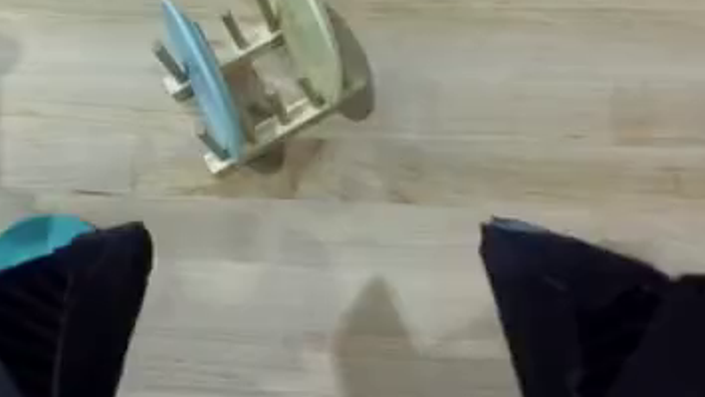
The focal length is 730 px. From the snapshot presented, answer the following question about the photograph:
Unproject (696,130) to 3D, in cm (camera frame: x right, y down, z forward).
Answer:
(22.9, -4.6, 50.0)

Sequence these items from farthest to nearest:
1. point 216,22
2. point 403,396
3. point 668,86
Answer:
1. point 216,22
2. point 668,86
3. point 403,396

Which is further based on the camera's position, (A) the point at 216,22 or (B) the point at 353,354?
(A) the point at 216,22

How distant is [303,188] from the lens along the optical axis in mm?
513

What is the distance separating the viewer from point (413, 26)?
53.4 centimetres

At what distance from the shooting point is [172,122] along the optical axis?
20.97 inches

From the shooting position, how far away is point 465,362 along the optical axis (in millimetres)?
479

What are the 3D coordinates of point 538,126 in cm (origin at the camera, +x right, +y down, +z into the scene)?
(12.7, -5.0, 51.0)

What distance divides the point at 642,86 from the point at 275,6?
258 millimetres

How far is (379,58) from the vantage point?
0.531m

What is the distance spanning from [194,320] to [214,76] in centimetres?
17.7

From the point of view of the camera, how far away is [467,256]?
19.43 inches

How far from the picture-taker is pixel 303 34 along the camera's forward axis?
46.3 cm

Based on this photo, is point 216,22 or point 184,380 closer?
point 184,380

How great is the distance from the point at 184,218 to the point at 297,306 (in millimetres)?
104

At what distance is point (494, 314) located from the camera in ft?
1.589

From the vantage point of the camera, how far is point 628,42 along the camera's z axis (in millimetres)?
518

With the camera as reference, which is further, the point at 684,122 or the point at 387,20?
the point at 387,20

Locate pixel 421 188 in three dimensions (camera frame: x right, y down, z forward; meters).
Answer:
(0.047, -0.007, 0.507)

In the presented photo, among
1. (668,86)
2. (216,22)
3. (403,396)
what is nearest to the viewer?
(403,396)

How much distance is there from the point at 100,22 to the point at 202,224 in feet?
0.605

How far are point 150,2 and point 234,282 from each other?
0.230 metres

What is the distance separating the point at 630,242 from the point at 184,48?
31.5cm
